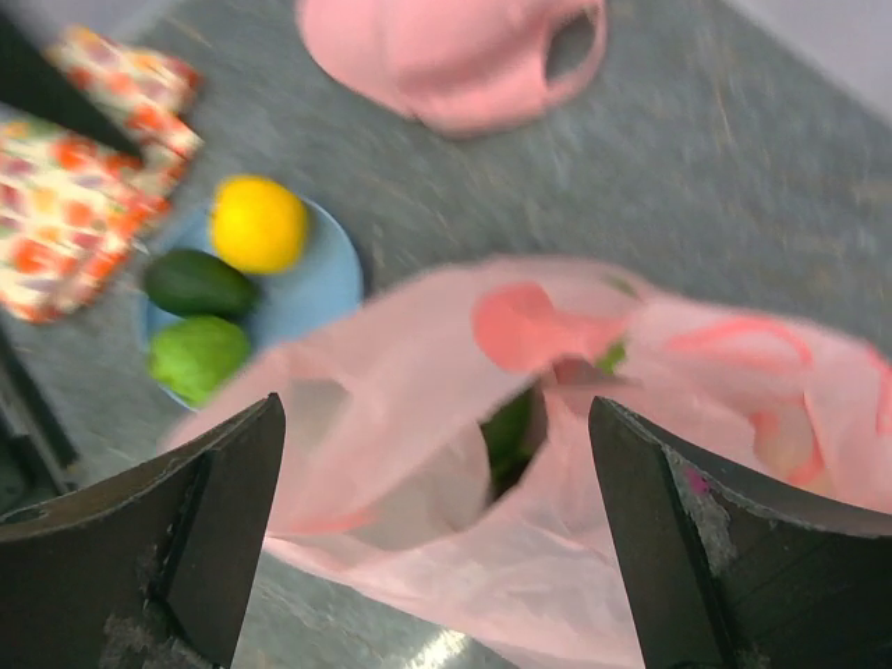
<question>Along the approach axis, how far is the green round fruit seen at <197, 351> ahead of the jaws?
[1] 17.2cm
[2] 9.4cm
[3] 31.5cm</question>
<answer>[1]</answer>
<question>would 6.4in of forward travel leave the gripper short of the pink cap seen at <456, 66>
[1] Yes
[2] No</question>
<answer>[1]</answer>
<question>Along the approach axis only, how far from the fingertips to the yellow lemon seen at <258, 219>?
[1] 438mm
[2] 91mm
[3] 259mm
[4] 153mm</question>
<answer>[3]</answer>
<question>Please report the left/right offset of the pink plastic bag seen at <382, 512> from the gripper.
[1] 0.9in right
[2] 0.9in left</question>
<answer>[2]</answer>
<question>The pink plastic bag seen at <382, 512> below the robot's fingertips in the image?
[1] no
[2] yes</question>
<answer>[2]</answer>
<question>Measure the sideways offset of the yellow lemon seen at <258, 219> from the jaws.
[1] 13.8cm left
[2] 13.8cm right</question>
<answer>[1]</answer>
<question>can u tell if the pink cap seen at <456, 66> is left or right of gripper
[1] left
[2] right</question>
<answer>[2]</answer>
